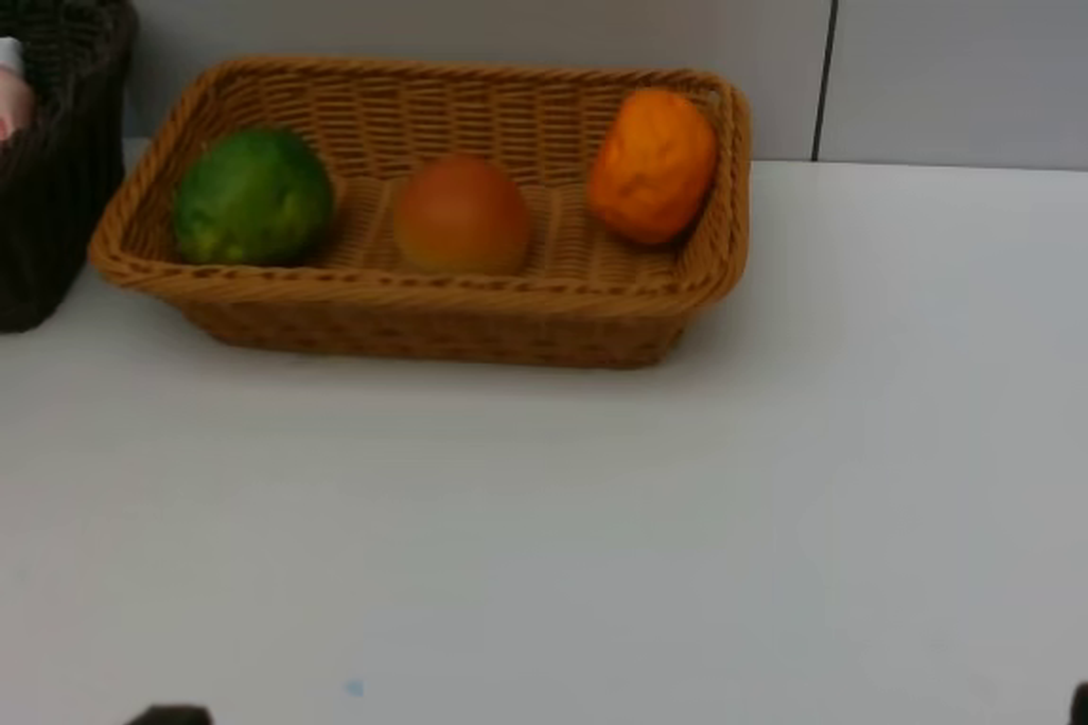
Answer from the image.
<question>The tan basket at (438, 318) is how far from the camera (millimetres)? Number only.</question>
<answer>521</answer>
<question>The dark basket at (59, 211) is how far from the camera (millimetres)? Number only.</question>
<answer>574</answer>
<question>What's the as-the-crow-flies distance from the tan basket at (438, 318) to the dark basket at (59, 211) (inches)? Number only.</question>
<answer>8.3</answer>
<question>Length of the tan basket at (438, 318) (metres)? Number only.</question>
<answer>0.301</answer>
